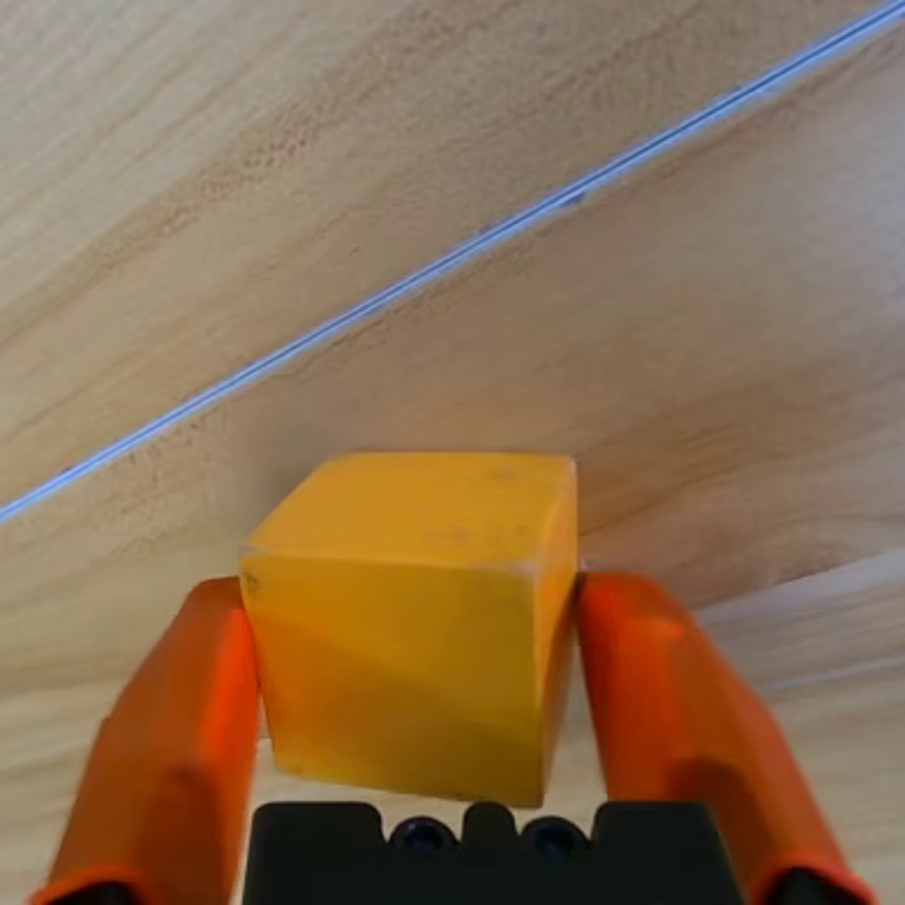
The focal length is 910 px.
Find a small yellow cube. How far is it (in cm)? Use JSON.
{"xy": [419, 617], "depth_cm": 11.6}
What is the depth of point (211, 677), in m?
0.11
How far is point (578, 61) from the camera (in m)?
0.11
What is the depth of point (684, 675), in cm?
11.1
